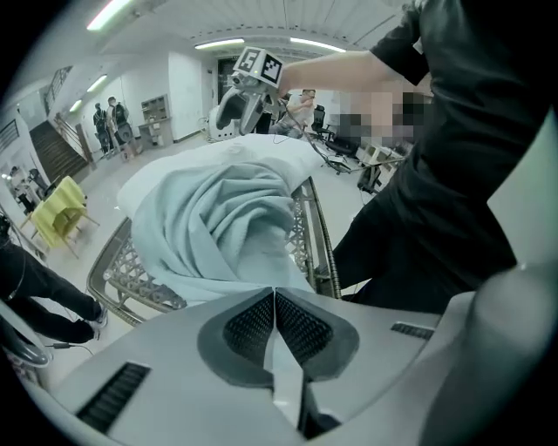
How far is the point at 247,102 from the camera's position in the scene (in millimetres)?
212

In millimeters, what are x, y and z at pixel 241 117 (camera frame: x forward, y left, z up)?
(226, 71, 222)

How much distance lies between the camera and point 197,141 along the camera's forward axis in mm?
2719

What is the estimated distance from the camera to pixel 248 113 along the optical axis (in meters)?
0.218

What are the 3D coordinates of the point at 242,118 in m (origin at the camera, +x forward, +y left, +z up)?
(0.227, 0.069, 0.218)

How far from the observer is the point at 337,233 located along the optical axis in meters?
1.292

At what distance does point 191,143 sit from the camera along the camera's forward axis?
263.6 centimetres

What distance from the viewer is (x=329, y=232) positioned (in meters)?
1.282

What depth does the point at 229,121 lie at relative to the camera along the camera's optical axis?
10.85 inches

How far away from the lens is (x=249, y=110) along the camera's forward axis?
0.705ft

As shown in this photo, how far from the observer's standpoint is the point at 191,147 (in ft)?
7.959
